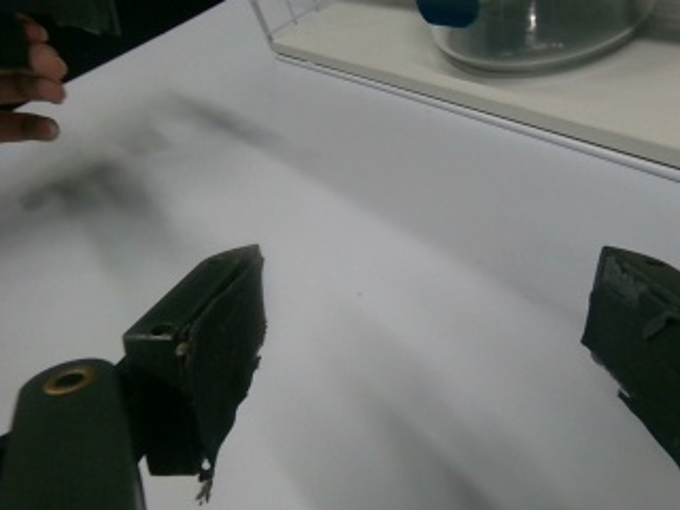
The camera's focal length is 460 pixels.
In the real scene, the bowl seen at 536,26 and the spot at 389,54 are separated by 0.107 m, point to point.
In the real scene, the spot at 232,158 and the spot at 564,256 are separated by 0.211 m, point to point.
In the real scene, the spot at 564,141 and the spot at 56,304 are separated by 0.272 m, point to point.
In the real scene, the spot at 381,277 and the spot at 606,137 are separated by 0.119 m, point to point.
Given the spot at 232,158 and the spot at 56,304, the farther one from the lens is the spot at 232,158.
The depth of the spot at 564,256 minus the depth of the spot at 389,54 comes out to -0.129 m.
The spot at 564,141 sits 0.214 m from the camera.
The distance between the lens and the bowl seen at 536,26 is 0.222 m.
